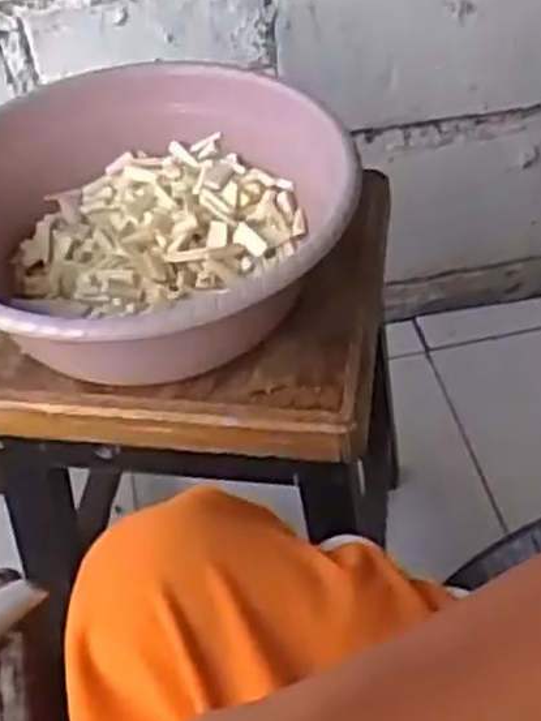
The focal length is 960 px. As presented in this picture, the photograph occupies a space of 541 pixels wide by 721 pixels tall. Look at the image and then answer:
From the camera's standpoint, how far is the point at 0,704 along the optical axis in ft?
1.70

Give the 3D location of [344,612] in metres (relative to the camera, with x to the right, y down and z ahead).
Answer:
(0.039, 0.130, 0.505)

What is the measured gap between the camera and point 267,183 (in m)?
0.76

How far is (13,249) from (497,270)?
78.1 centimetres

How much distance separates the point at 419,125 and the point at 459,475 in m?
0.43

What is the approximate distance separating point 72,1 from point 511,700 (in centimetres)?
84.7

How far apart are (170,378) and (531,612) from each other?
346 mm

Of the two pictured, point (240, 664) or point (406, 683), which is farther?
point (240, 664)

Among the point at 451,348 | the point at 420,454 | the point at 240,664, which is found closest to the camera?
the point at 240,664

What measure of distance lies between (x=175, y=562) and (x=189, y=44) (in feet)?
2.32

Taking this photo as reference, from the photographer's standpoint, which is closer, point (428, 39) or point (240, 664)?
point (240, 664)

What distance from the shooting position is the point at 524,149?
1.23 metres

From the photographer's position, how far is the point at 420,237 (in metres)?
1.27

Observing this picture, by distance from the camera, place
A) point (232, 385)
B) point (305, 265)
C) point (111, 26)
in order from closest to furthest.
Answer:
point (305, 265) → point (232, 385) → point (111, 26)

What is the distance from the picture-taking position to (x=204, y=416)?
649 millimetres

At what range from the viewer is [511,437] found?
1.19 m

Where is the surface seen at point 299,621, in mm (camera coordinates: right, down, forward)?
(15, 133, 499)

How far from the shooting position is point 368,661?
366mm

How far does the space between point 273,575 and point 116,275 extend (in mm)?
269

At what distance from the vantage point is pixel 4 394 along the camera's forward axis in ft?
2.21

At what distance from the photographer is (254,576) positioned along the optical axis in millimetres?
510

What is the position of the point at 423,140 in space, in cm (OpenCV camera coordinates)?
(19.2, -27.7, 119.0)

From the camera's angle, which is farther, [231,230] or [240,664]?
[231,230]
